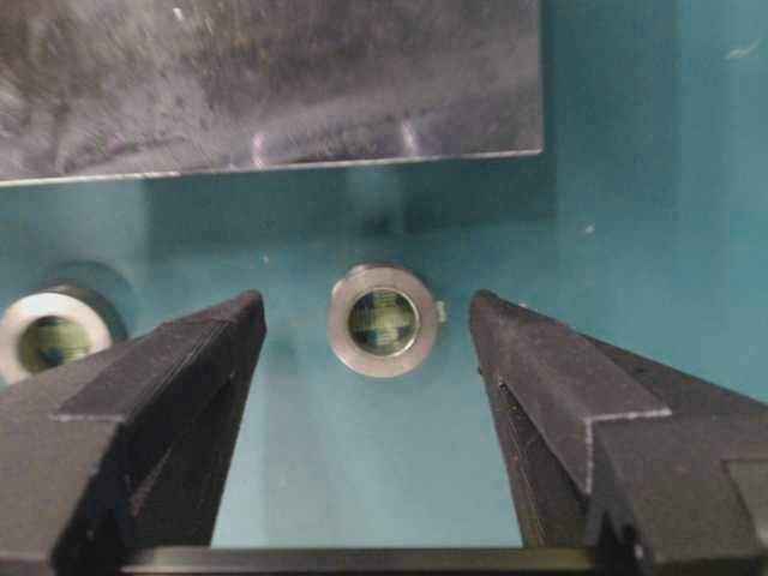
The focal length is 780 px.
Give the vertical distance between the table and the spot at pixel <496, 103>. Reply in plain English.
It's 2.5 cm up.
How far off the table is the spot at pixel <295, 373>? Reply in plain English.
Its height is 0.0 cm.
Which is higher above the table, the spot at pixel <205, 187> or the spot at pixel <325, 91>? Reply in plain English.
The spot at pixel <325, 91> is higher.
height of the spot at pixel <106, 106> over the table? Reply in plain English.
Its height is 2.6 cm.
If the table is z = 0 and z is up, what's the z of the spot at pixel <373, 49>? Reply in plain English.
Its height is 2.5 cm.
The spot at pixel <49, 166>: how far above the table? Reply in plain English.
Its height is 2.6 cm.
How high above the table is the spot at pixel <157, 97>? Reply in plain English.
It's 2.5 cm up.
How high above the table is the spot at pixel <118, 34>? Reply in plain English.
It's 2.5 cm up.
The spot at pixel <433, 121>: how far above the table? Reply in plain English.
It's 2.5 cm up.
